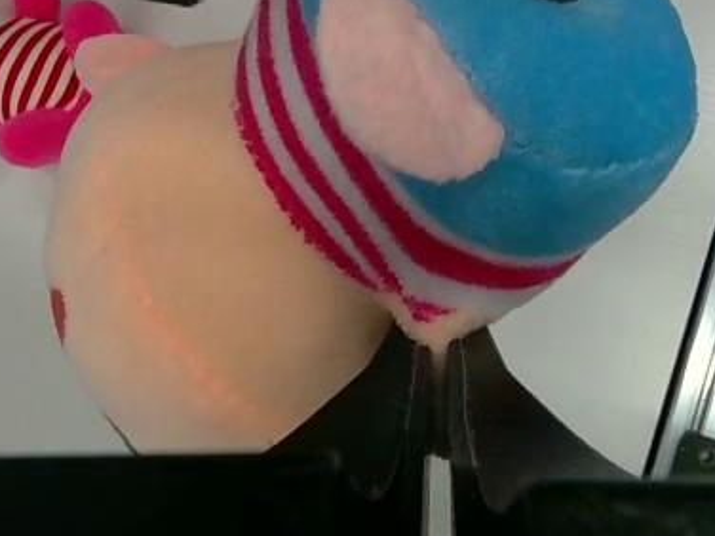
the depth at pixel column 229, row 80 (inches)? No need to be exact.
About 6 in.
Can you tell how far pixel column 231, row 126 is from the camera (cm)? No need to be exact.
Estimated at 13 cm.
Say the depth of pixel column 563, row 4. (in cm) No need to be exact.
10 cm.
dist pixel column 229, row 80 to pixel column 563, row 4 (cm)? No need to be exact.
Roughly 7 cm in a straight line.
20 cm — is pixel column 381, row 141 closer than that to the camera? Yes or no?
Yes
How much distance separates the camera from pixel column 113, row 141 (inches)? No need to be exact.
6 in, roughly.
